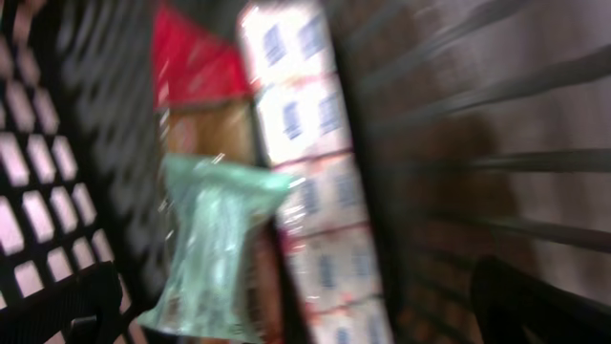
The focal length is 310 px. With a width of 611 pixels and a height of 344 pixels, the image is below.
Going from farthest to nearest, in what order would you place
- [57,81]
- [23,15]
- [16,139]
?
1. [57,81]
2. [23,15]
3. [16,139]

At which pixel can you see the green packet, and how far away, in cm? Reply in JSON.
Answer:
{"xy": [214, 248], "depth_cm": 20.1}

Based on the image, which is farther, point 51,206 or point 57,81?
point 57,81

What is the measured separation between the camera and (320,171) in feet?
0.729

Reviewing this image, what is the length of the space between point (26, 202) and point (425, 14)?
0.263 metres

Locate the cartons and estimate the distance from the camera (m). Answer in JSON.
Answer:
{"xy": [305, 124], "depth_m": 0.220}

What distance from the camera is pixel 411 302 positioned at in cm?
27.2

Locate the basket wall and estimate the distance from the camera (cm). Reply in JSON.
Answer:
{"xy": [57, 143], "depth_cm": 22.3}

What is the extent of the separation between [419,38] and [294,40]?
85 millimetres

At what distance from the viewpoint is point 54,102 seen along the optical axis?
0.775 feet

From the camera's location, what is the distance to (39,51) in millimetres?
233

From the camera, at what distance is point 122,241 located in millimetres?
255

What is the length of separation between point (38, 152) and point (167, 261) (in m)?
0.126

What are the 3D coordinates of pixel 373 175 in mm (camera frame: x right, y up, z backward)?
(62, -4, -271)

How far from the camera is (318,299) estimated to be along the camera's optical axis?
220mm

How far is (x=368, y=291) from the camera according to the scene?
22.7 cm

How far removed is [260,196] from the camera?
0.671 ft

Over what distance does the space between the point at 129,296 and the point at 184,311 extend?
0.247ft

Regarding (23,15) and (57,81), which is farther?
(57,81)

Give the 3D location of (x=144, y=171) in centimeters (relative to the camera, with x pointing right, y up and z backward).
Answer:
(-13.3, -0.1, -25.9)
